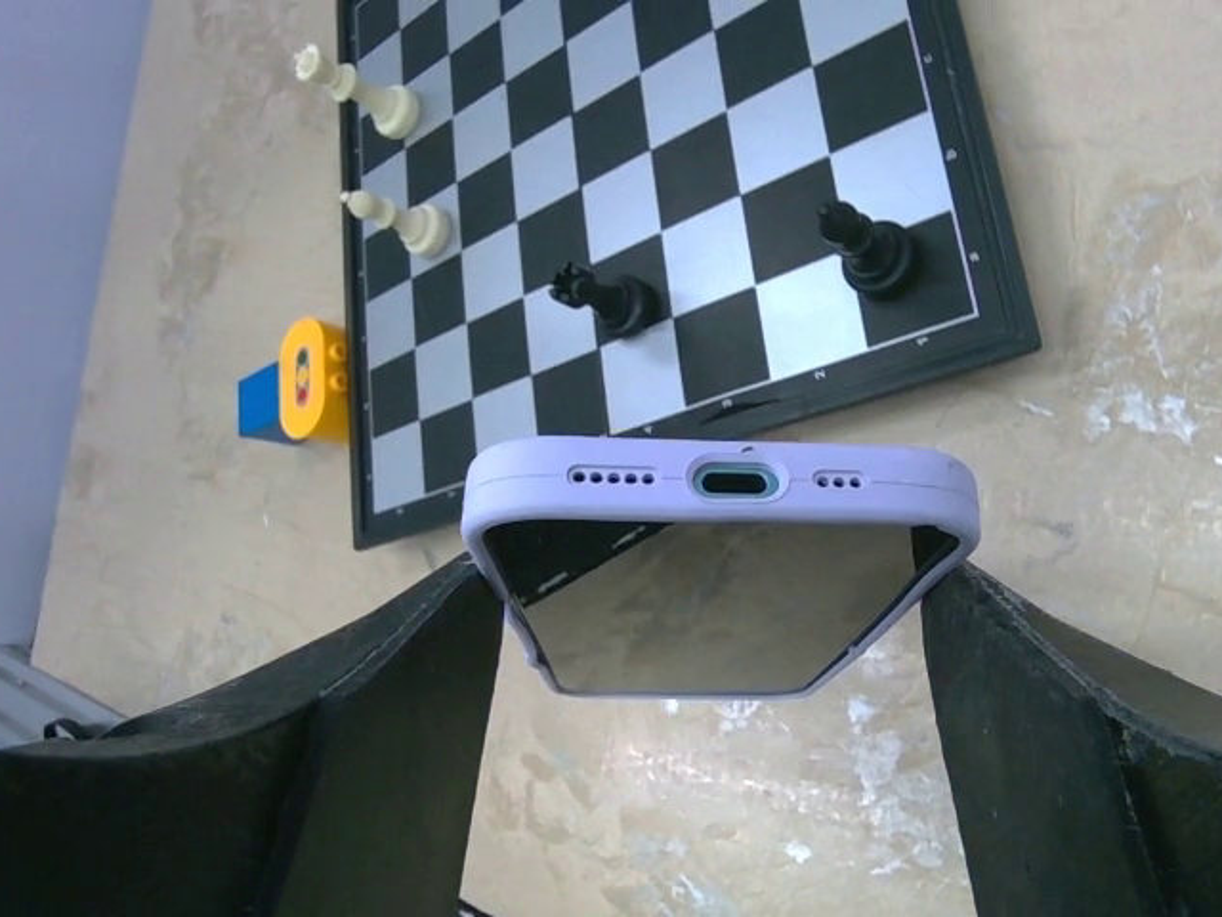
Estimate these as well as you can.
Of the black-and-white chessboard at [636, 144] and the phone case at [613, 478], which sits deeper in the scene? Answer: The black-and-white chessboard is farther.
